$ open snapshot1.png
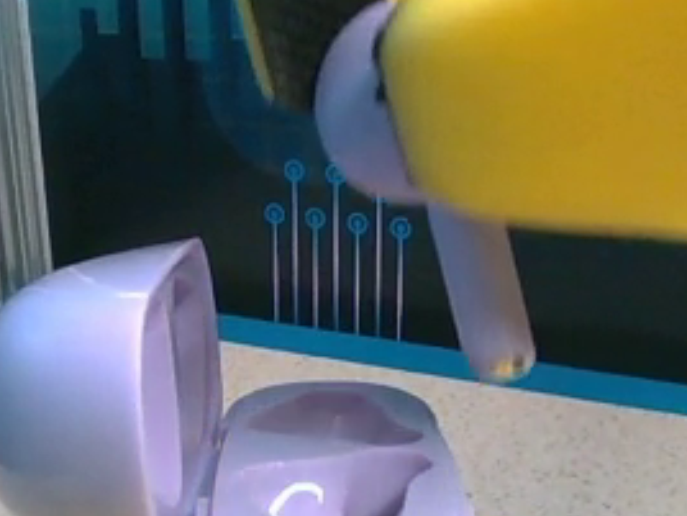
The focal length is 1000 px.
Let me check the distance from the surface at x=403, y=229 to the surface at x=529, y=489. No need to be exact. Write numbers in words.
twenty-six centimetres
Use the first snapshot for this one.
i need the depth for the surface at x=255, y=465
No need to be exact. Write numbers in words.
seven centimetres
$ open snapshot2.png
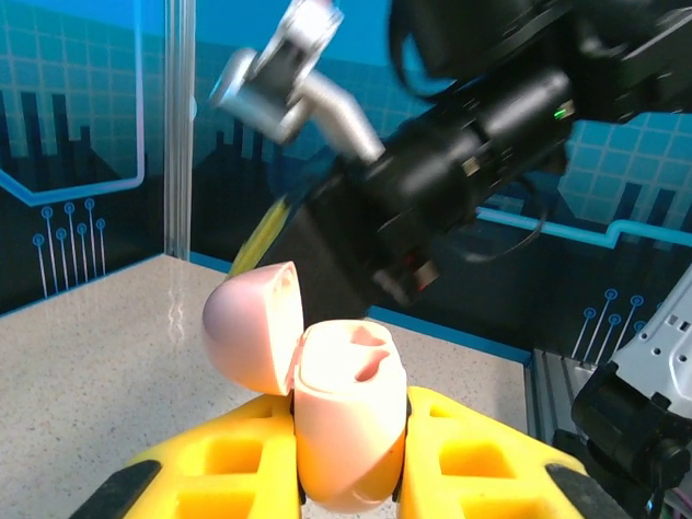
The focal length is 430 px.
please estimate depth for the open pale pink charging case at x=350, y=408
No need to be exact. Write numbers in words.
seven centimetres
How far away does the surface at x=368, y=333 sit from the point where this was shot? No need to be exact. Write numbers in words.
nine centimetres
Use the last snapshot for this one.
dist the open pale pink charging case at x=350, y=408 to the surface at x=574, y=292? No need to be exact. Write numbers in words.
seventy-one centimetres
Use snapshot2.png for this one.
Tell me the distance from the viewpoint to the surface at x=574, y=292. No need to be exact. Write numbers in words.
sixty-eight centimetres
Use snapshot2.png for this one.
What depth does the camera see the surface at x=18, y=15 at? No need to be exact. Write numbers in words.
fifty-four centimetres
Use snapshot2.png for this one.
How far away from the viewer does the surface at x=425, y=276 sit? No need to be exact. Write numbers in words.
nineteen centimetres
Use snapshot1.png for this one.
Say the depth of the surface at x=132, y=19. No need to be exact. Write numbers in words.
eighty-two centimetres
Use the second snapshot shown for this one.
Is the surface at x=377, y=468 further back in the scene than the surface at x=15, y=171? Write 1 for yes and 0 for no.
0
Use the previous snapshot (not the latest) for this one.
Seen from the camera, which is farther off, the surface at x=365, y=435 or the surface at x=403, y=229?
the surface at x=403, y=229
